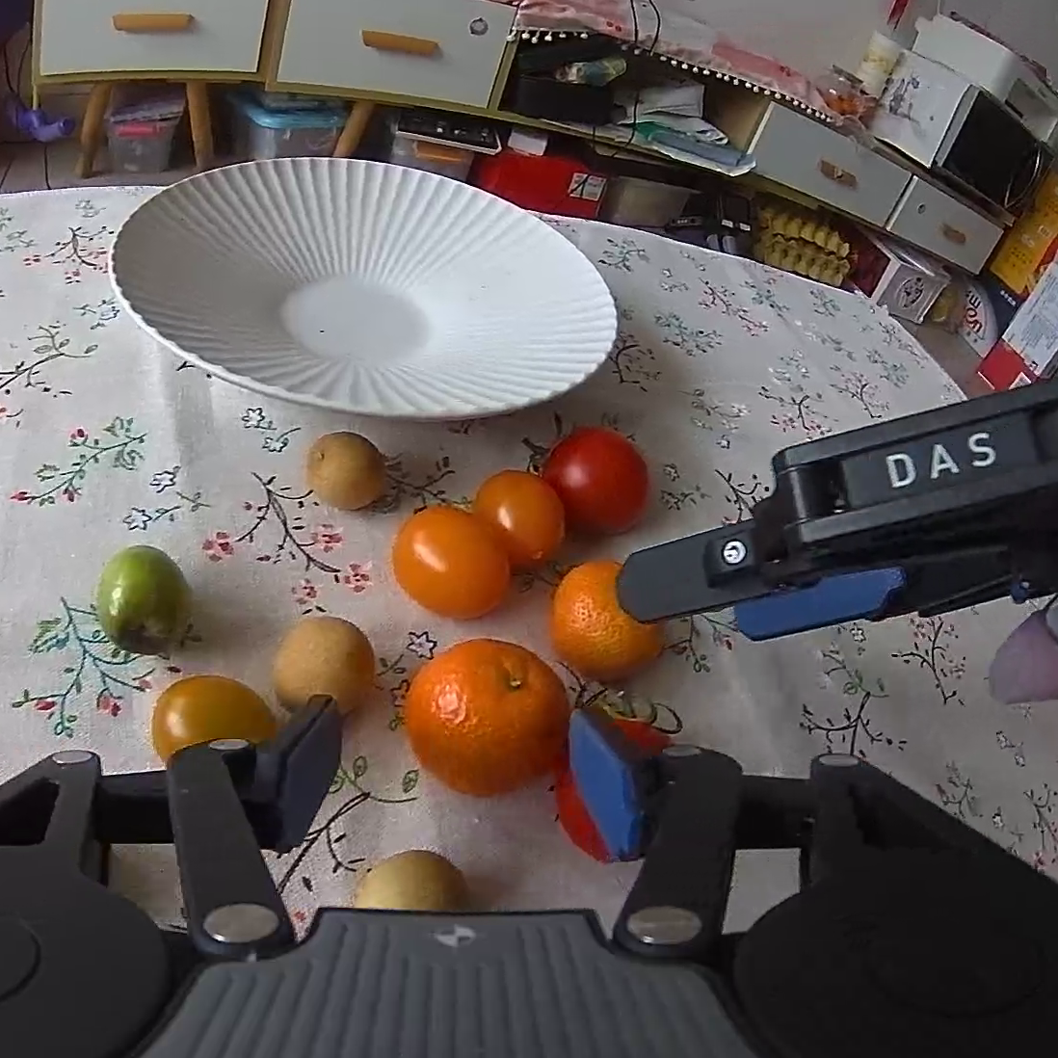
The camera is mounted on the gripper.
Pushing the green fruit at [142, 597] from its left side in the image, would it travel toward the edge or the middle of the photo? the middle
Which side, right or left, should the arm veer to avoid clipping the white ribbed plate at [363, 326]? right
If someone denied that the yellow tomato at [212, 715] is nearer the camera than the red tomato at [595, 479], would they be right or wrong? wrong
Which way should a wrist camera swing, right or left, to re-center its view from the red tomato at [595, 479] to the green fruit at [142, 597]? left
